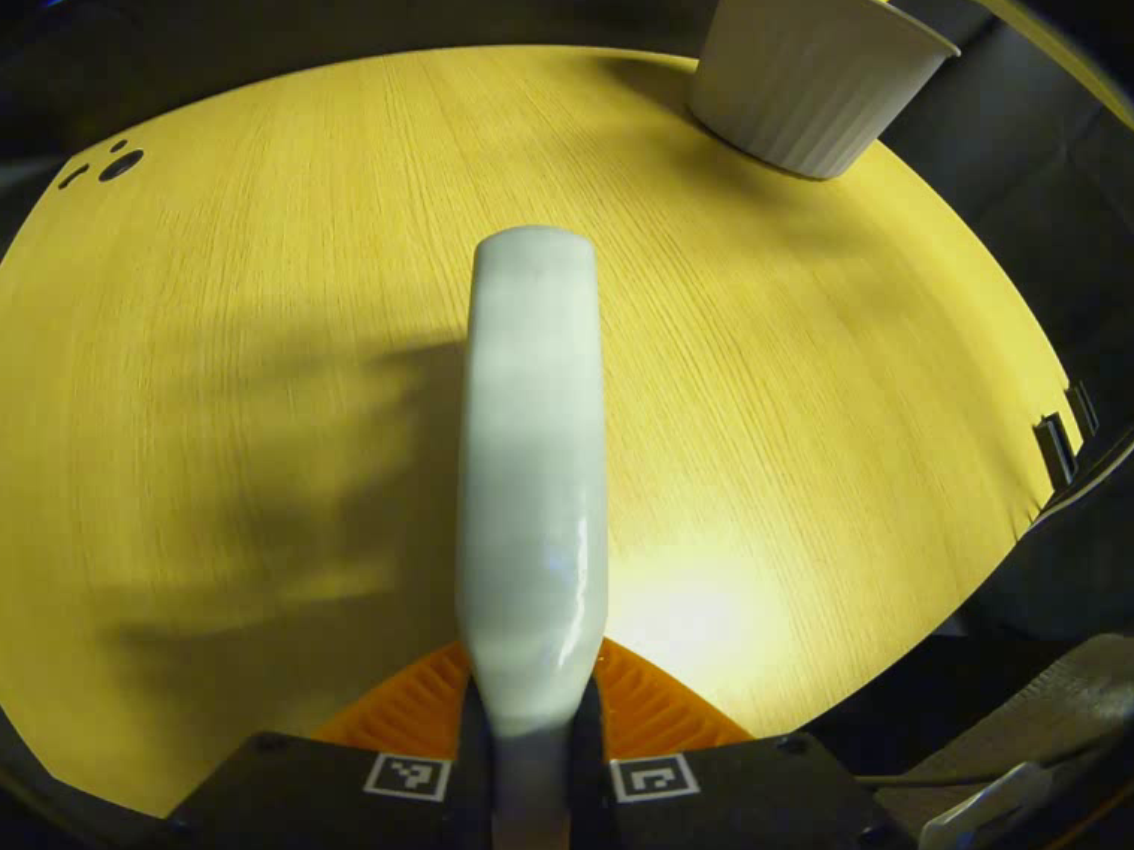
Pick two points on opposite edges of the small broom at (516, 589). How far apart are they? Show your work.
True size ≈ 3.4 cm
Edge pixels: (457, 589), (607, 589)
Apparent size = 607 - 457 = 150 px
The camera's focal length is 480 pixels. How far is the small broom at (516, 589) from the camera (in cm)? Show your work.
Distance = focal length * true size / apparent size = 480 * 3.4 / 150 = 10.9 cm
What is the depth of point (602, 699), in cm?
9.7
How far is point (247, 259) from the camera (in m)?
0.214
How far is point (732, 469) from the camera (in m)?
0.215
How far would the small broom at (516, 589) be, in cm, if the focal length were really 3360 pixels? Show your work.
Distance = focal length * true size / apparent size = 3360 * 3.4 / 150 = 76.2 cm
